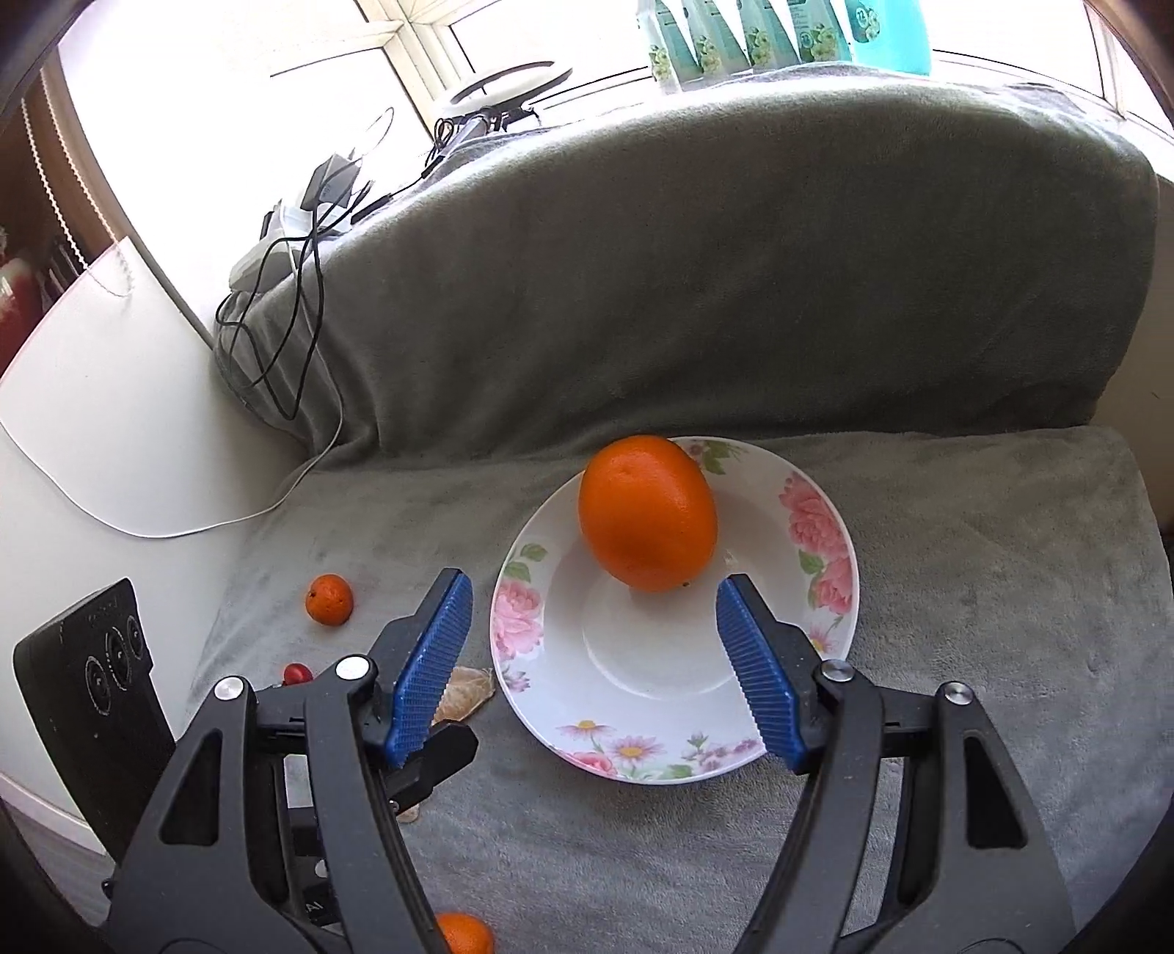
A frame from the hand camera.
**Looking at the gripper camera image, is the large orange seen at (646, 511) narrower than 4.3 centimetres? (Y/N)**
N.

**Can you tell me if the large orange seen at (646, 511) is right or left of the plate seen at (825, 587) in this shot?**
left

